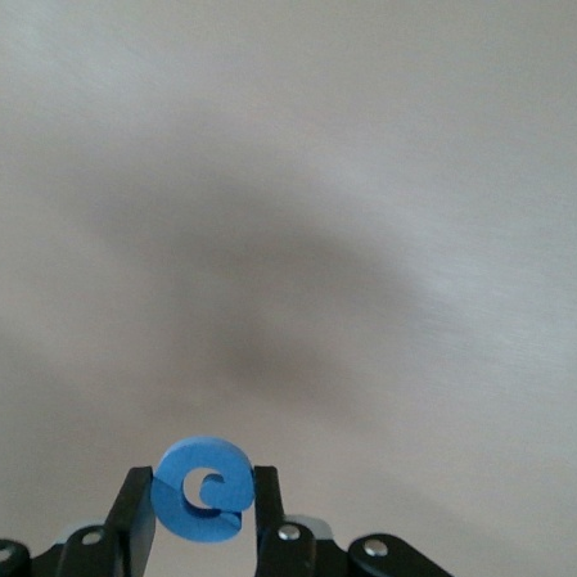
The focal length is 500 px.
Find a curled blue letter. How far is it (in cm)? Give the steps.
Location: (228, 488)
Edges: (182, 536), (223, 441)
Size in pixels = √((223 − 182)² + (536 − 441)²) = 103 px
Real size ≈ 3.2 cm
Depth = focal length × real size / size in pixels = 500 × 3.2 / 103 = 15.5 cm
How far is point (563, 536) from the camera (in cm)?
21.8
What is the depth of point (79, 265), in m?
0.257
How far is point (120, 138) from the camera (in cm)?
24.6
